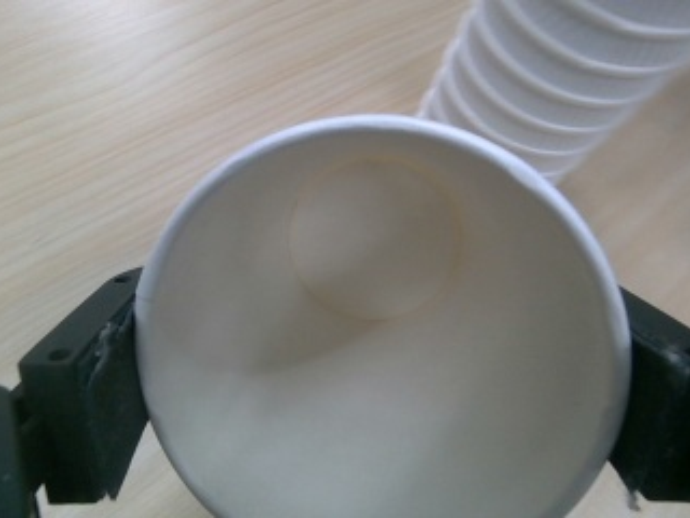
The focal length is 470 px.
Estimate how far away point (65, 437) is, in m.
0.07
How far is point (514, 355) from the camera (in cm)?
9.1
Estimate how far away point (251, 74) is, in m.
0.26
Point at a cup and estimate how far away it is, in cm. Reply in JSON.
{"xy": [384, 339], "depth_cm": 12.5}
